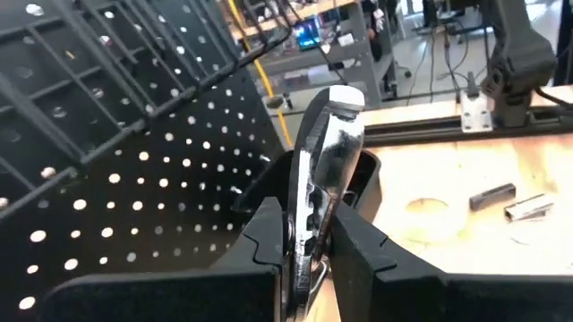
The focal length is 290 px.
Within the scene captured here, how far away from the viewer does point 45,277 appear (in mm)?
165

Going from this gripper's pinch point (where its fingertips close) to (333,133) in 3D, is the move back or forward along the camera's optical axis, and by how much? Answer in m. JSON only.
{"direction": "back", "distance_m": 0.028}

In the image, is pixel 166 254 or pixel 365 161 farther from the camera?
pixel 365 161

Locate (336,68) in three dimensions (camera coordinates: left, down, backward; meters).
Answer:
(-0.374, -0.755, -2.292)

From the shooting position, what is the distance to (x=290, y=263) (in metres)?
0.061

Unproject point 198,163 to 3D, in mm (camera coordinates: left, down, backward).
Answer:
(78, 0, -249)

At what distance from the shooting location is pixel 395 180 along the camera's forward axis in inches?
22.30

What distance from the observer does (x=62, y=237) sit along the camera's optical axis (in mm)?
172

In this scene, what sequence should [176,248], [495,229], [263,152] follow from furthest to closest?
[495,229], [263,152], [176,248]

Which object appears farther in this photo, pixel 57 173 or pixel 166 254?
pixel 166 254

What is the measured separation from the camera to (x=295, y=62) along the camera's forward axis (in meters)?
2.297

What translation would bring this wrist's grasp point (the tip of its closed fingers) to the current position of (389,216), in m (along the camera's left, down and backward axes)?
(-0.162, 0.071, -0.384)

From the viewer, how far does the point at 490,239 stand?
1.310ft

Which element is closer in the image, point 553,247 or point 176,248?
point 176,248

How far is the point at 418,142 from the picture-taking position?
63.1 centimetres

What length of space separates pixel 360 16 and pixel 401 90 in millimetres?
1003

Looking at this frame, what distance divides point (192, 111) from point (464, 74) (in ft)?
9.154

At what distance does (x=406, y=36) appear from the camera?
11.662 feet

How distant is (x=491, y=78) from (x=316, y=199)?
1.895 feet

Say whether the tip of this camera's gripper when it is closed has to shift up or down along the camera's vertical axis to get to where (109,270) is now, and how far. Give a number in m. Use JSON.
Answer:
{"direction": "down", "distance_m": 0.052}

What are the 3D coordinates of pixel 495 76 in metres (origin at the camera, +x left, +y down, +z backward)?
(-0.363, -0.154, -0.504)

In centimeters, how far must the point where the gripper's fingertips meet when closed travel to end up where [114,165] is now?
15.6

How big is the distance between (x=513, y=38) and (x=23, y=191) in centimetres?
64.1

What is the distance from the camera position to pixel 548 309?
37 mm

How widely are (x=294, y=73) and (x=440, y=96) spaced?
4.038 ft

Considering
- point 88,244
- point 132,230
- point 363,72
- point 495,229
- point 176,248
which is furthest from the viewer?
point 363,72

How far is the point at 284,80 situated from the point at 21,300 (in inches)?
105.06
